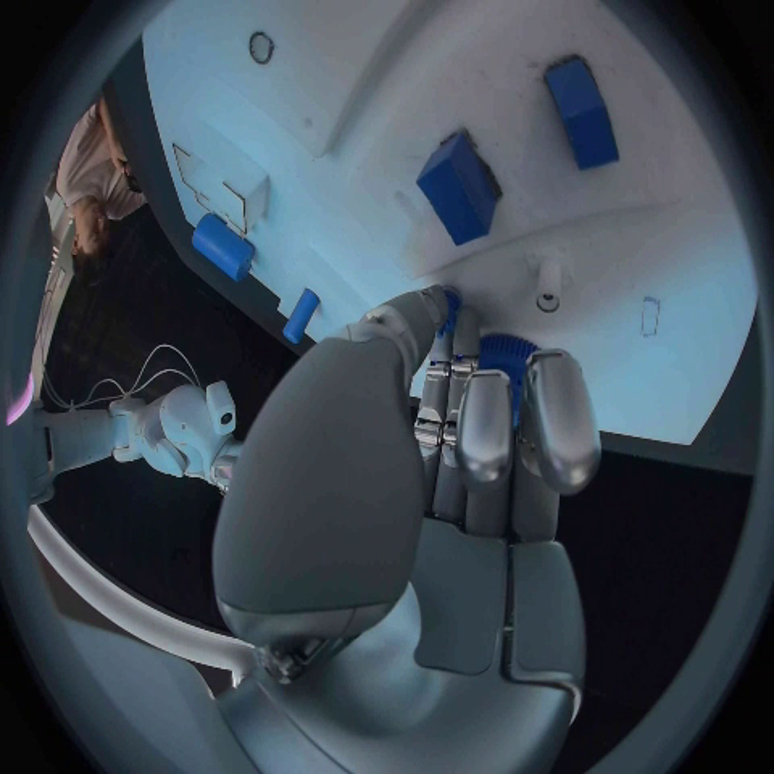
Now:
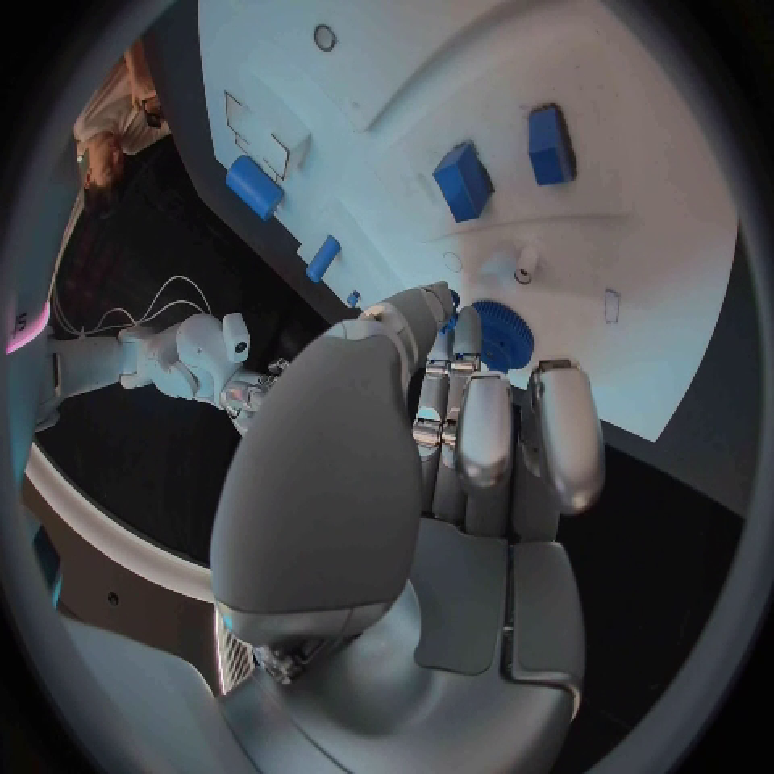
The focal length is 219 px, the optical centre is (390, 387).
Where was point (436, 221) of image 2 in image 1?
[428, 249]
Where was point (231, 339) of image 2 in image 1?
[216, 410]
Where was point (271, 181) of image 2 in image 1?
[238, 237]
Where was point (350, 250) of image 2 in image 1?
[331, 302]
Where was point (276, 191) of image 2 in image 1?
[246, 246]
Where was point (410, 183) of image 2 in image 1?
[387, 206]
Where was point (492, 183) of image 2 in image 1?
[498, 183]
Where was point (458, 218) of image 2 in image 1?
[458, 239]
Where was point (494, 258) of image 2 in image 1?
[502, 285]
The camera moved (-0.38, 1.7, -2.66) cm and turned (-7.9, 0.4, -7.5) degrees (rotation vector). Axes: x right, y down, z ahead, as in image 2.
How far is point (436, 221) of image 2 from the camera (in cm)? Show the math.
In image 1: (428, 249)
Lens distortion: too large to triangulate
Depth ≈ 10.7 cm
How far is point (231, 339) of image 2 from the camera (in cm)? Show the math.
In image 1: (216, 410)
Lens distortion: too large to triangulate
Depth ≈ 25.3 cm
